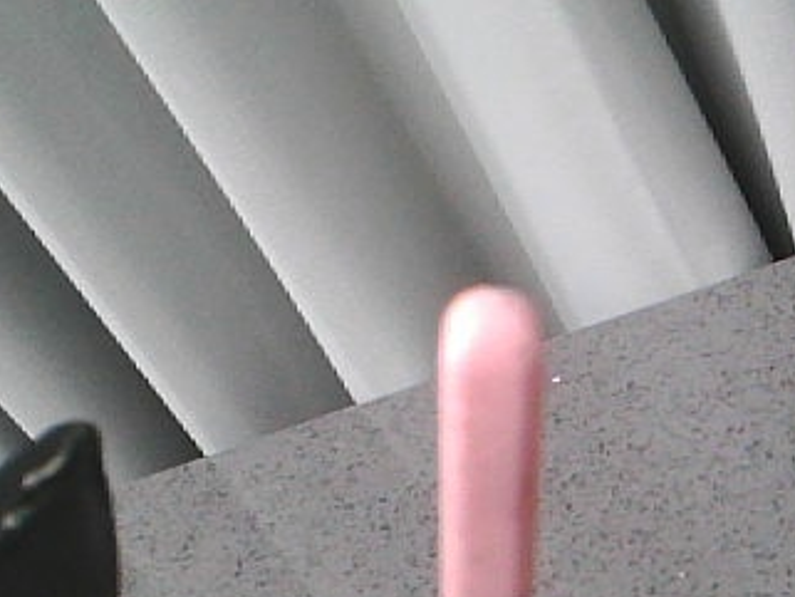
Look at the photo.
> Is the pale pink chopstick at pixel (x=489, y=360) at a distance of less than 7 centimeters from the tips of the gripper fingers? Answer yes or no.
yes
